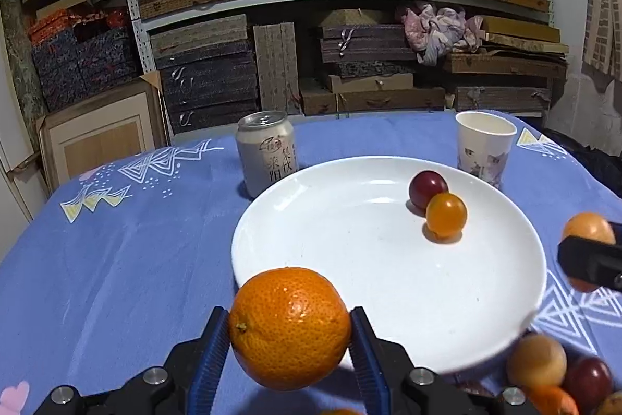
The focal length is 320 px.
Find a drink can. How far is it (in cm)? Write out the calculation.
Pixel: (266, 159)
Endpoints: (239, 158), (296, 147)
Size in pixels = √((296 − 239)² + (158 − 147)²) = 58 px
Actual size ≈ 6.1 cm
Distance = focal length × actual size / size in pixels = 320 × 6.1 / 58 = 33.7 cm
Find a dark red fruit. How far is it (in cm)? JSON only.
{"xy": [428, 188], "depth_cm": 27.5}
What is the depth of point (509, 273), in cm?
20.9
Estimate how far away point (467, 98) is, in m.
1.088
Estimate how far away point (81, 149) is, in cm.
112.0
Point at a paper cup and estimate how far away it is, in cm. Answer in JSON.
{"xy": [483, 154], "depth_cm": 28.1}
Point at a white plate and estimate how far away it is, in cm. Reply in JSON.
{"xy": [344, 258], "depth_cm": 26.1}
